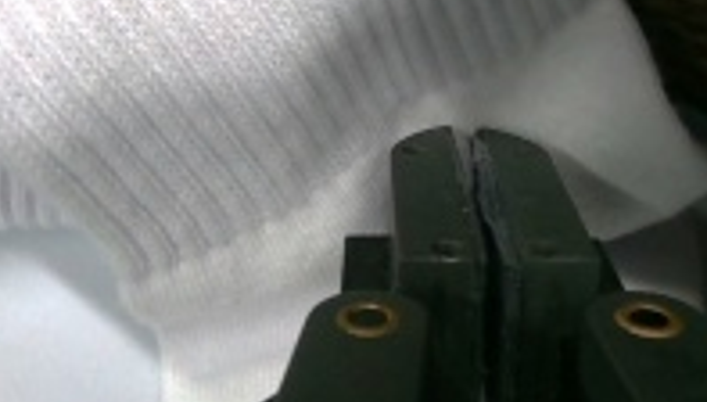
Of point (34, 393) and point (407, 217), the more distant from the viewpoint is point (34, 393).
Looking through the camera, point (181, 335) is about 10 centimetres away.
The camera is separated from point (611, 138) by 9 centimetres.
In this image, the depth of point (680, 227) is roughly 10 centimetres.
The segment joining point (34, 393) and point (432, 152) has a length of 7 centimetres.
